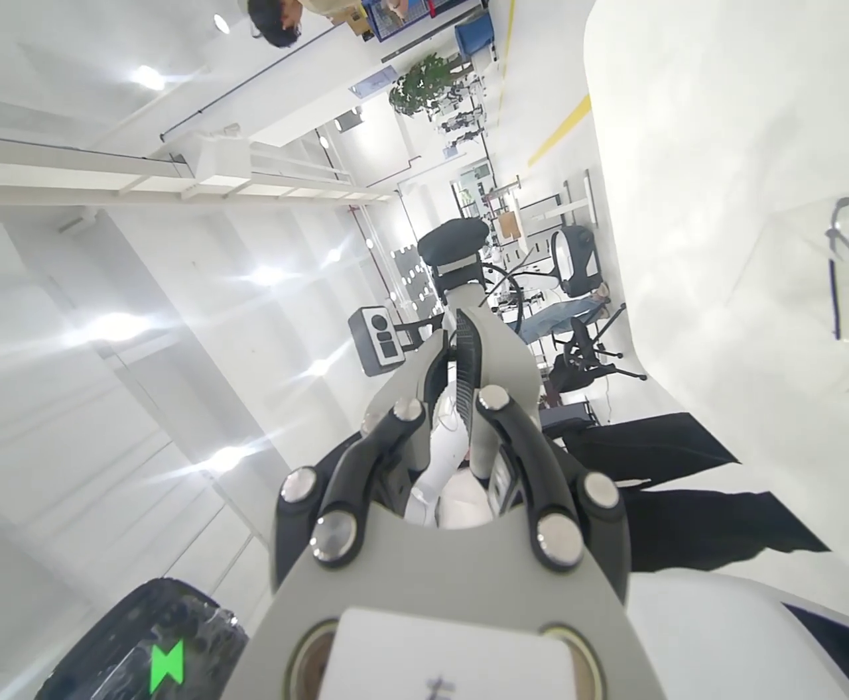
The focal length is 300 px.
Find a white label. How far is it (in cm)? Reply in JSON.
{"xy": [385, 655], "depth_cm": 4.5}
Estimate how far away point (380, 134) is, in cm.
653.4
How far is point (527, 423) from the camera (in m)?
0.081
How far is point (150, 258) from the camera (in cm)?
413.2
